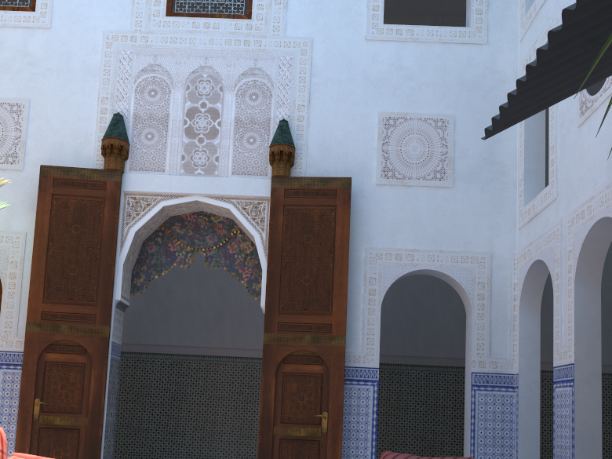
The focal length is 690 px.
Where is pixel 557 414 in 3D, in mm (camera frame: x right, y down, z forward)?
(1466, 1073, 3928)

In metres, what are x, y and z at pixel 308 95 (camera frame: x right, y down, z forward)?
(0.02, -0.97, 5.29)

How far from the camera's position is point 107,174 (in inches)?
198

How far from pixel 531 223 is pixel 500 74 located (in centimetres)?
126

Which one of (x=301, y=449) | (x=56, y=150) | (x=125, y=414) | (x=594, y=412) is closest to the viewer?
(x=594, y=412)

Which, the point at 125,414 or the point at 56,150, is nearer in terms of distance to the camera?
the point at 56,150

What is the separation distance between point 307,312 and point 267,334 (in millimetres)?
323

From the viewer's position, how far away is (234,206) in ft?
16.6

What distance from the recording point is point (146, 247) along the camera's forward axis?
5.26m

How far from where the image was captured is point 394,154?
5175mm

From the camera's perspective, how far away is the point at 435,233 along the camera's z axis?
198 inches

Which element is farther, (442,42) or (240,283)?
(240,283)

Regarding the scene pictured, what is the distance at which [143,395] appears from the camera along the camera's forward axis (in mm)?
6906

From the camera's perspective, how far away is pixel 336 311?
15.6ft

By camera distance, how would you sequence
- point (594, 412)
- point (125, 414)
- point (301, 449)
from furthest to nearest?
point (125, 414) → point (301, 449) → point (594, 412)

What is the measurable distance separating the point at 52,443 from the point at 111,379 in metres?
0.59

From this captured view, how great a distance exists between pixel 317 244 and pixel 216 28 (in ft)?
6.03

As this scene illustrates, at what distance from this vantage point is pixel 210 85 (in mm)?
5296

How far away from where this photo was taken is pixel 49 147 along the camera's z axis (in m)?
5.16

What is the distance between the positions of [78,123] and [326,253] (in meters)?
2.09

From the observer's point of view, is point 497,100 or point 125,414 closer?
point 497,100

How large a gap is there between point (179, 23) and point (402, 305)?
3511mm

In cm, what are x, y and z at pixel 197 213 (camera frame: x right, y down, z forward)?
(-83, -12, 532)
